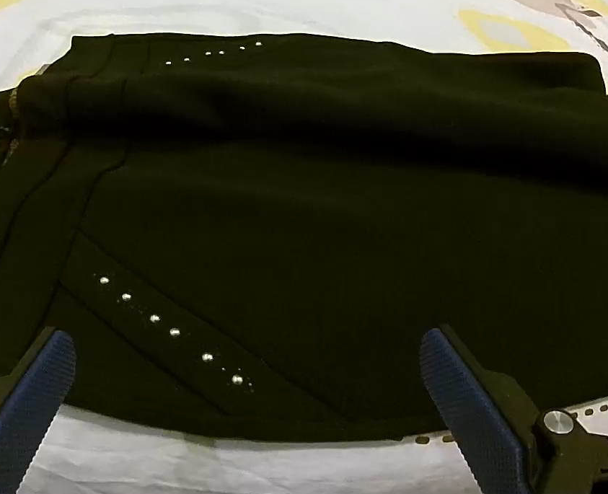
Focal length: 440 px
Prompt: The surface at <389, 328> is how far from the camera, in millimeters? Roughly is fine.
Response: 201 mm.

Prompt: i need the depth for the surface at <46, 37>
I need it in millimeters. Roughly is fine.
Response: 352 mm.

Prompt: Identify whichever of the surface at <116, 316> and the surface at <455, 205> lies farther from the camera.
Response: The surface at <455, 205>.

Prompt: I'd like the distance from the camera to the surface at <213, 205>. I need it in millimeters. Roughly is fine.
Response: 228 mm.

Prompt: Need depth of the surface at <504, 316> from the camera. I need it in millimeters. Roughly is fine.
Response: 211 mm.

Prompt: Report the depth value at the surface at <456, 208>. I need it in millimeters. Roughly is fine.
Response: 251 mm.

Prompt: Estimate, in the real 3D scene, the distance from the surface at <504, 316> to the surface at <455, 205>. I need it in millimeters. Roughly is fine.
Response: 74 mm.

